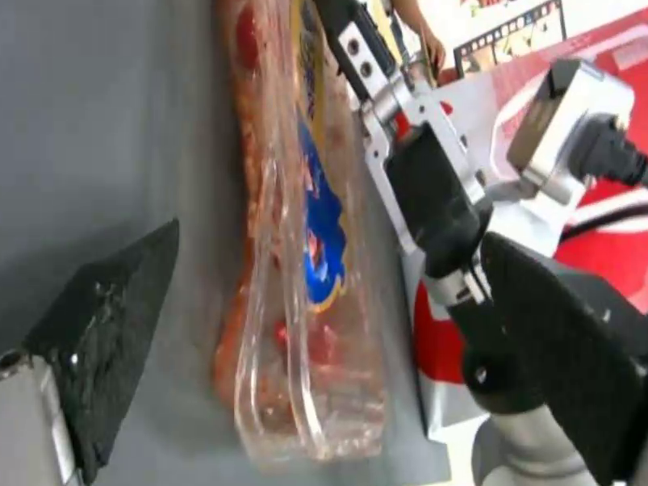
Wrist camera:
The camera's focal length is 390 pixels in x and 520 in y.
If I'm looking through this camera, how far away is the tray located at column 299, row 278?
The tray located at column 299, row 278 sits about 14.0 centimeters away.
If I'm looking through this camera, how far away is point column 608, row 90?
Point column 608, row 90 sits about 17.0 centimeters away.
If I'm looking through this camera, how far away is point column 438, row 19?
Point column 438, row 19 sits about 215.0 centimeters away.
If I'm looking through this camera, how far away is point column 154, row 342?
Point column 154, row 342 sits about 12.6 centimeters away.
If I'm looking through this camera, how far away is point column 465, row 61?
Point column 465, row 61 sits about 147.7 centimeters away.
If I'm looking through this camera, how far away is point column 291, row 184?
Point column 291, row 184 sits about 14.7 centimeters away.
